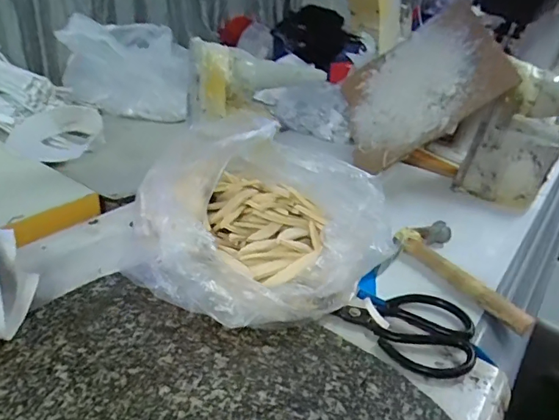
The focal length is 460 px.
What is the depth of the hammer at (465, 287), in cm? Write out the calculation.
Edges: (398, 232), (530, 329)
Actual size parallel to the image plane ~ 19.3 cm
Size in the image = sqrt((530 - 398)**2 + (329 - 232)**2) = 164 px
Distance = focal length * actual size / size in the image = 460 * 19.3 / 164 = 54.1 cm
